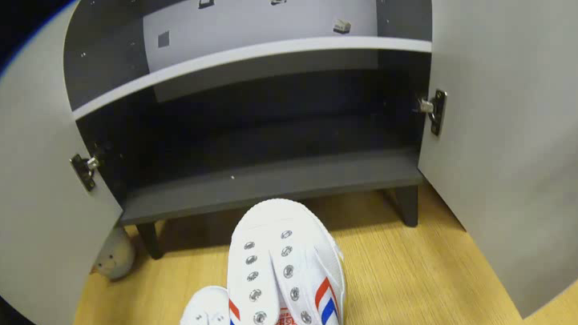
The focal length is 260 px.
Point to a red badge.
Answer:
(284,319)

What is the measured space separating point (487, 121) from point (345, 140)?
26.3 centimetres

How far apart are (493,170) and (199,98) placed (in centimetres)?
53.5

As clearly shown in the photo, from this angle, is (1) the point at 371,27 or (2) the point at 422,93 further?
(1) the point at 371,27

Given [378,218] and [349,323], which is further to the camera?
[378,218]

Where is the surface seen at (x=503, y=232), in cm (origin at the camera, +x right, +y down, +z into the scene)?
(18.1, 5.7, 15.2)

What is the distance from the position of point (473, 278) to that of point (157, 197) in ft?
1.607

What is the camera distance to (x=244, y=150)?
442 mm

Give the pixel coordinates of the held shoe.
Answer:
(284, 267)

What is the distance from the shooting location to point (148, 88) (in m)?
0.482

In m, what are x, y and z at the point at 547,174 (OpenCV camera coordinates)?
(0.170, -0.005, 0.106)

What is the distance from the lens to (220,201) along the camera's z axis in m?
0.319

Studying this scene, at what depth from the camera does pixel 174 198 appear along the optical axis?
344 mm

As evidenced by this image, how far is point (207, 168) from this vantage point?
405 millimetres

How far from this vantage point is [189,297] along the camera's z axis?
1.028ft

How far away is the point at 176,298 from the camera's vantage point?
31.4 centimetres

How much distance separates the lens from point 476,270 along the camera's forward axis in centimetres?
26.2

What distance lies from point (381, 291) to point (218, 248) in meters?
0.274

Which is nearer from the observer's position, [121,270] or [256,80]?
[121,270]
